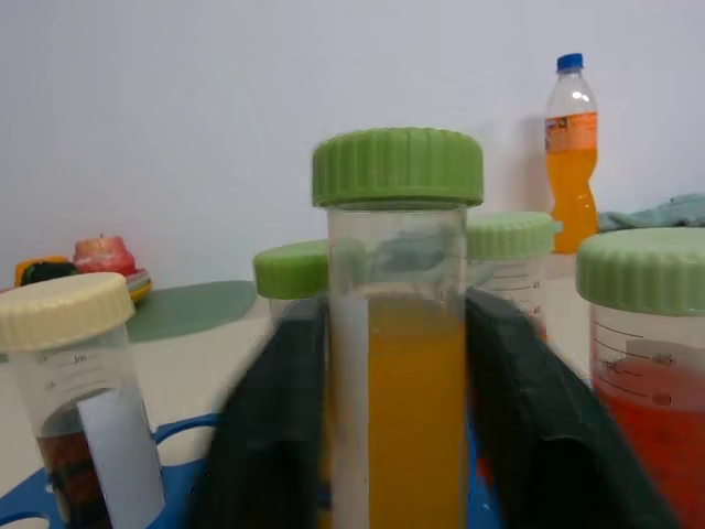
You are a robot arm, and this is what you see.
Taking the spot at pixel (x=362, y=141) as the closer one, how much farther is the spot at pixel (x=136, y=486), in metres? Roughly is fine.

roughly 0.06 metres

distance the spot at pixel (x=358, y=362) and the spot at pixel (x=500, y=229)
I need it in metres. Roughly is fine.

roughly 0.08 metres

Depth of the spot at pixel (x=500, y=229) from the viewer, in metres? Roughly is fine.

roughly 0.15 metres

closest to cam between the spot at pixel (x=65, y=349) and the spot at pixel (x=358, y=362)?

the spot at pixel (x=358, y=362)

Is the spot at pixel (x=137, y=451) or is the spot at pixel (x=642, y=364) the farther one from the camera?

the spot at pixel (x=137, y=451)

